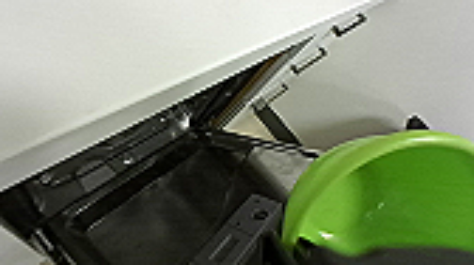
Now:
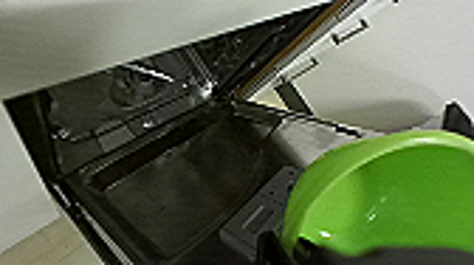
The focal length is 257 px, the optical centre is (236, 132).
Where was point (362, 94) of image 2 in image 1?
[333, 112]
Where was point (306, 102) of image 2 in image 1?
[285, 124]
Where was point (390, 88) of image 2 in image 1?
[357, 106]
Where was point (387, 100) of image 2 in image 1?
[356, 116]
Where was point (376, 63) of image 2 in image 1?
[341, 84]
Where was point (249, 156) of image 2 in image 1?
[222, 185]
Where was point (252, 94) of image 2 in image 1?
[227, 122]
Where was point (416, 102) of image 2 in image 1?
[381, 117]
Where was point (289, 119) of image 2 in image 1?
[259, 146]
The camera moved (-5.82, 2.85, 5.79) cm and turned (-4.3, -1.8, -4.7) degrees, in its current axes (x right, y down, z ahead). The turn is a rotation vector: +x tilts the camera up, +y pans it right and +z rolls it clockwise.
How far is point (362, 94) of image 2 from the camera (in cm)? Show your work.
Match in image 1: (333, 112)
Lens distortion: small
Corrected for the turn = (333, 112) rotated by (4.3, 1.8, 4.7) degrees = (345, 101)
Parallax in x = 345 - 362 = -17 px
Pixels from centre = 345 - 236 = 109 px
Depth = (focal length × move right - pixels from centre × move ahead) / parallax = (257 × (-5.82) - 109 × 5.79) / (-17) = (-1495.74 - 631.11) / (-17) = -2126.85 / (-17) = 125.1 cm
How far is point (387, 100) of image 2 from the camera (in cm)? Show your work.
Match in image 1: (356, 116)
Lens distortion: small
Corrected for the turn = (356, 116) rotated by (4.3, 1.8, 4.7) degrees = (368, 107)
Parallax in x = 368 - 387 = -19 px
Pixels from centre = 368 - 236 = 132 px
Depth = (focal length × move right - pixels from centre × move ahead) / parallax = (257 × (-5.82) - 132 × 5.79) / (-19) = (-1495.74 - 764.28) / (-19) = -2260.02 / (-19) = 118.9 cm
